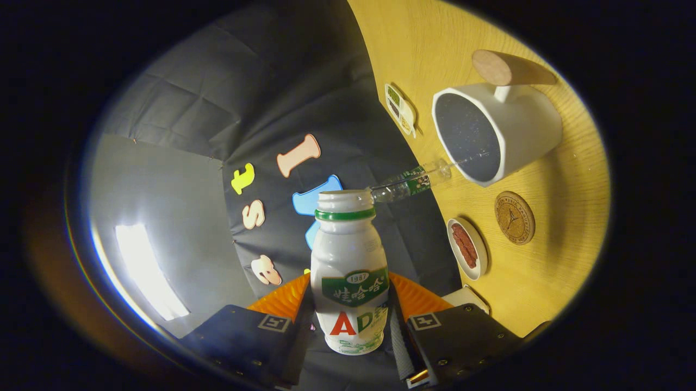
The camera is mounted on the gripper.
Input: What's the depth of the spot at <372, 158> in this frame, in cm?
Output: 80.4 centimeters.
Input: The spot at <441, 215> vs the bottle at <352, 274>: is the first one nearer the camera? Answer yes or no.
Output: No.
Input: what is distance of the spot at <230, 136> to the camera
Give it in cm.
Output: 88.3 centimeters.
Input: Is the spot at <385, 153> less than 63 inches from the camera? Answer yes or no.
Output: Yes.
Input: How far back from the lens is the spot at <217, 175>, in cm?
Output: 112.7 centimeters.
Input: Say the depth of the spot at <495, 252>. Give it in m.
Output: 0.286 meters.
